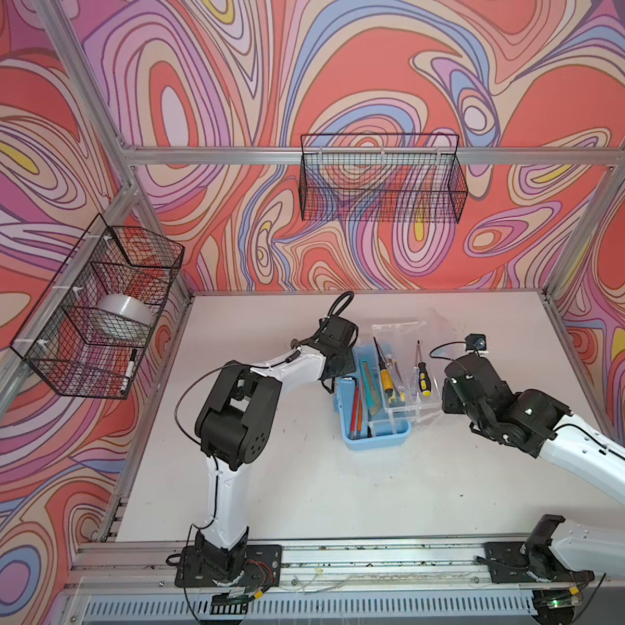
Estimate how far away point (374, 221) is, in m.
1.103
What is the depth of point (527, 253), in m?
1.185
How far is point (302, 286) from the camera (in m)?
1.264
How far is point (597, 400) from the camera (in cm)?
104.3
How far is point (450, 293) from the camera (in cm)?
126.4
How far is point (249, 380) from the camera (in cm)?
58.1
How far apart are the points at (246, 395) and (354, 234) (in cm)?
68.4
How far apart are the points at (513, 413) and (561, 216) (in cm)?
79.4
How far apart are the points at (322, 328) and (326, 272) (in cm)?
42.7
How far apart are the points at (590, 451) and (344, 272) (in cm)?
88.4
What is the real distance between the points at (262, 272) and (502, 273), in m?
0.777
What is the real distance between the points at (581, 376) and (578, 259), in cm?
35.3
